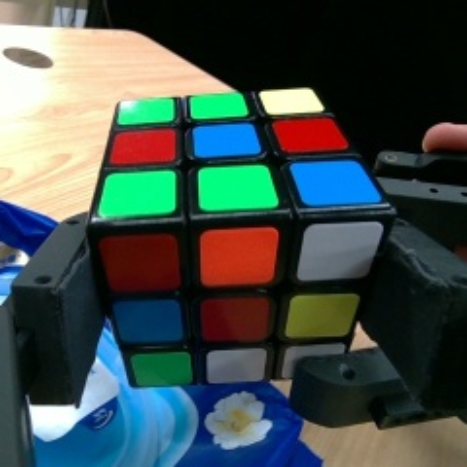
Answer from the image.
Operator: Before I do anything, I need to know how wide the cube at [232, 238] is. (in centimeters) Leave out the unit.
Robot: 6
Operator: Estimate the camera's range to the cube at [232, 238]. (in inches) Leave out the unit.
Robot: 3
